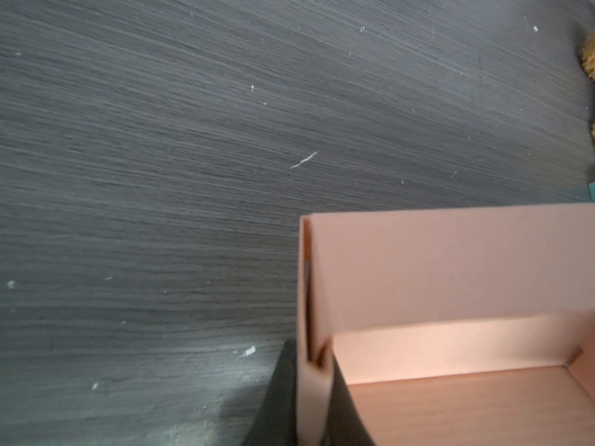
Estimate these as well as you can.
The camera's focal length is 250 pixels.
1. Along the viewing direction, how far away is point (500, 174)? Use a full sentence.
Along the camera's viewing axis, point (500, 174) is 0.233m out.
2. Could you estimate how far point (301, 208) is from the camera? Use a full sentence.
Point (301, 208) has a depth from the camera of 0.167m.
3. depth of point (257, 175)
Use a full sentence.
The distance from the camera to point (257, 175) is 0.159m.
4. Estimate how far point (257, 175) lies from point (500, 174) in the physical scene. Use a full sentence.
In the real scene, point (500, 174) and point (257, 175) are separated by 0.233m, point to point.
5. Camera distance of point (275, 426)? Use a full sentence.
The range from the camera to point (275, 426) is 0.059m.
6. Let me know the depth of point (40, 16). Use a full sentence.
The estimated depth of point (40, 16) from the camera is 0.132m.
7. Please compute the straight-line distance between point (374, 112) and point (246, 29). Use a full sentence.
The distance of point (374, 112) from point (246, 29) is about 0.108m.
